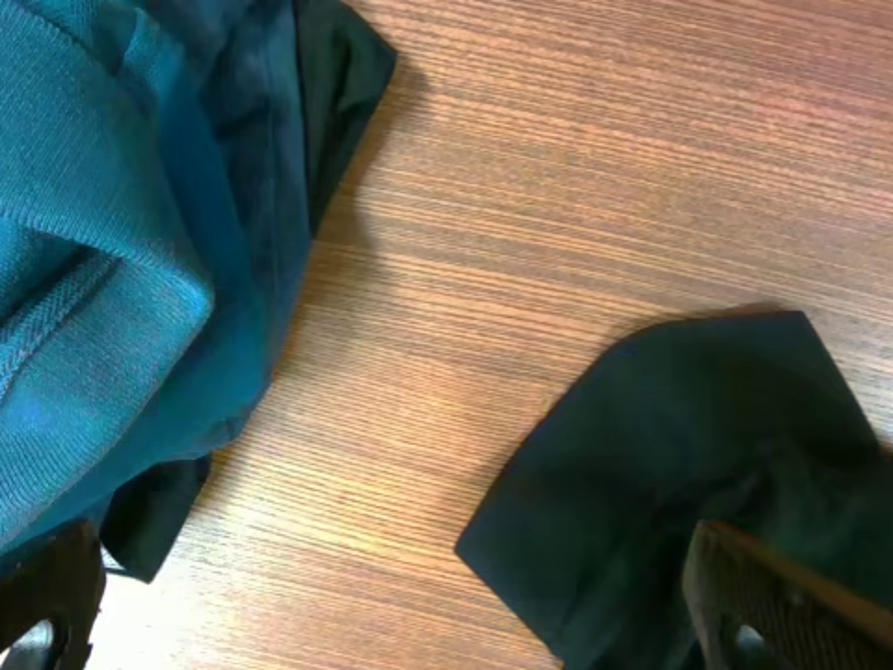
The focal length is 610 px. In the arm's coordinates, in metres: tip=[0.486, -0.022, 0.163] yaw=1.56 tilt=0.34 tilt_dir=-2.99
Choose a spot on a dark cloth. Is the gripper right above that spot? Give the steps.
Dark cloth: pixel (346, 56)
Going straight down, the gripper lands at: (418, 364)
Offset right in the image ≈ -0.027 m
Offset up in the image ≈ 0.118 m
Image right, in the arm's axes = (cos(yaw), sin(yaw)) = (cos(1.56), sin(1.56)) = (0.011, 1.000)
Image up, in the arm's axes = (-sin(yaw), cos(yaw)) = (-1.000, 0.011)
Move = offset right * image right + offset up * image up = -0.027 * (0.011, 1.000) + 0.118 * (-1.000, 0.011) = (-0.118, -0.026) m
Target = tip + move = (0.486, -0.022) + (-0.118, -0.026) = (0.368, -0.048) m
Distance to move = sqrt((-0.118)^2 + (-0.026)^2) = 0.121 m
Lined up (within 0.02 m)? 0.121 >= 0.02, so no
